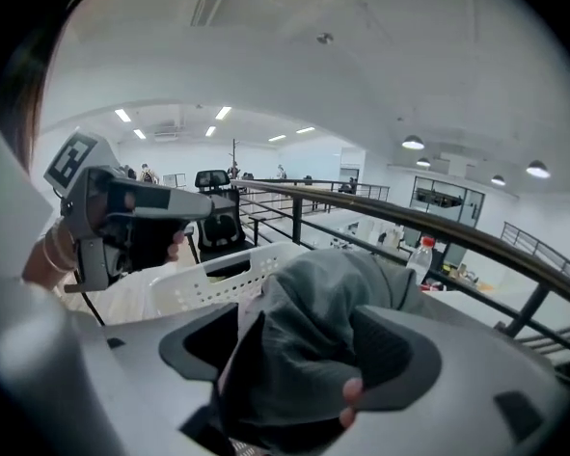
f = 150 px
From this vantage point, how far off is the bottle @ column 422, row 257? 30.7 cm
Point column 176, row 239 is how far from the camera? 15.7 cm
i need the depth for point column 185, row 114 382.8 cm
